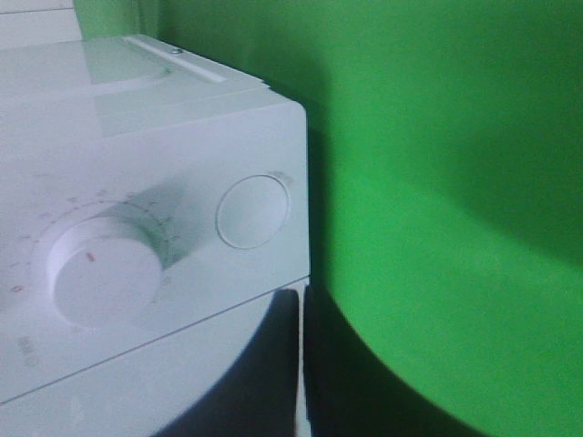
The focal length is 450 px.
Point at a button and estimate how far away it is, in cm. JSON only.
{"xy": [252, 211], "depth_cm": 19.0}
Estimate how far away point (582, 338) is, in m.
0.12
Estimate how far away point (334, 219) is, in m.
0.22
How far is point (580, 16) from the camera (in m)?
0.11
